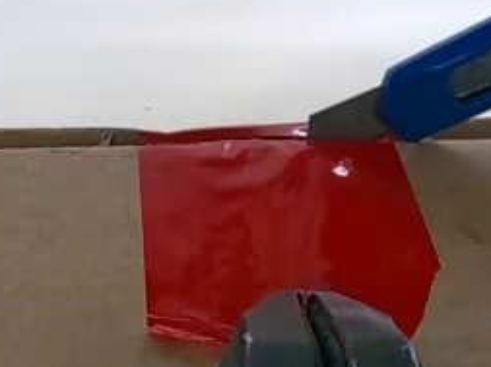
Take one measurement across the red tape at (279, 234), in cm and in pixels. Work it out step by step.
Real size: about 4.7 cm
Edges: (144, 243), (428, 225)
Size in pixels = sqrt((428 - 144)^2 + (243 - 225)^2) = 285 px
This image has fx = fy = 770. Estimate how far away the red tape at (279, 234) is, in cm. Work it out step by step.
Depth = focal length * real size / size in pixels = 770 * 4.7 / 285 = 12.7 cm
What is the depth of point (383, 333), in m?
0.075
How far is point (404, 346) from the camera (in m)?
0.074
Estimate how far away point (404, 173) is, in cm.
13.3
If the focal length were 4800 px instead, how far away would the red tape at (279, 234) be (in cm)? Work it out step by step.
Depth = focal length * real size / size in pixels = 4800 * 4.7 / 285 = 79.2 cm
